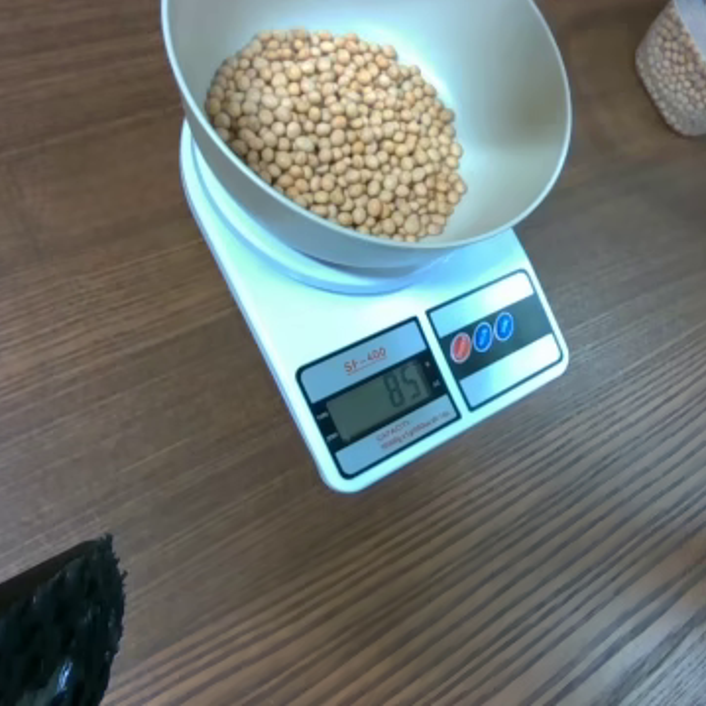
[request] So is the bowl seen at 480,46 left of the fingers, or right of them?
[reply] Right.
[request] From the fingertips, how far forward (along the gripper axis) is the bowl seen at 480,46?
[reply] 27.1cm.
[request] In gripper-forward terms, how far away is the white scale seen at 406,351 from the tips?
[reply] 20.6cm.
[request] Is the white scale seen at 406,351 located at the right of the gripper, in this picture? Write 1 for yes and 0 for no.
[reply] 0
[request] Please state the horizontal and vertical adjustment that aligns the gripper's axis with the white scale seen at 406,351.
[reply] Left 1.2cm and down 6.2cm.
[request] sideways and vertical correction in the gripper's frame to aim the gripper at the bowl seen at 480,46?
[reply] Right 2.4cm and up 7.0cm.
